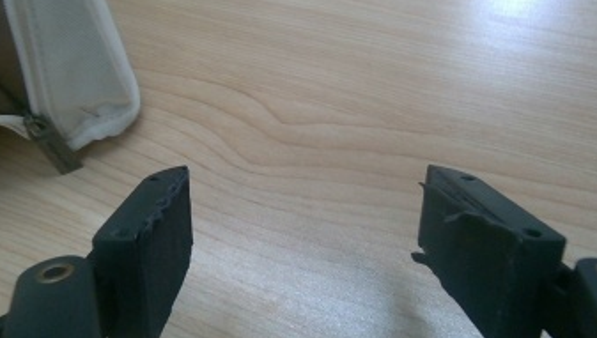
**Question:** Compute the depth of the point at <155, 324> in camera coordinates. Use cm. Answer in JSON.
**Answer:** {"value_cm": 7.1}

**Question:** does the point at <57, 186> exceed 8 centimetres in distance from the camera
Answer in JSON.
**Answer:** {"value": true}

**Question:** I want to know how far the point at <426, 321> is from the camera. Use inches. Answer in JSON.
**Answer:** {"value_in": 4.7}

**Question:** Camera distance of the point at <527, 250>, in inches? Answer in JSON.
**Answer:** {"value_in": 2.7}

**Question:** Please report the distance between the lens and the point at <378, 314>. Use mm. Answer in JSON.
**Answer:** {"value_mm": 121}

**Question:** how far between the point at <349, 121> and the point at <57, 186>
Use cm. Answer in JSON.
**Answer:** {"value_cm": 12.8}

